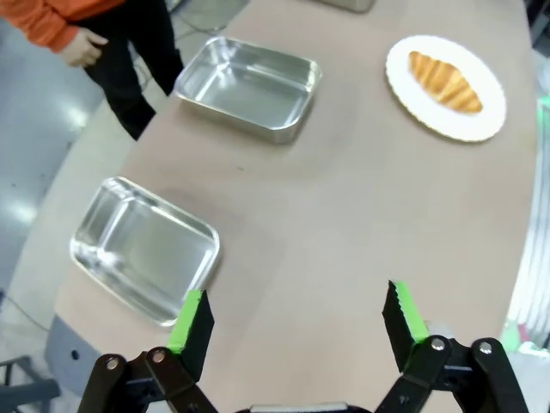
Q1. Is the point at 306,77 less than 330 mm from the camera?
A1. nope

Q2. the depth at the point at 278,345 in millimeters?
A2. Roughly 350 mm from the viewpoint.

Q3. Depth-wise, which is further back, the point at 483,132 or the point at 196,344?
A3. Looks like the point at 483,132.

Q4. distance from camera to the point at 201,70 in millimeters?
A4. That's 428 mm.

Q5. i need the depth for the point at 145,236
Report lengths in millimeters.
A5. It's roughly 394 mm from the lens.

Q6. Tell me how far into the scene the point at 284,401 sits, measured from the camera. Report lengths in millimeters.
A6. 329 mm or so.

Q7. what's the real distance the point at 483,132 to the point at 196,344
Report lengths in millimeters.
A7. The distance is about 491 mm.

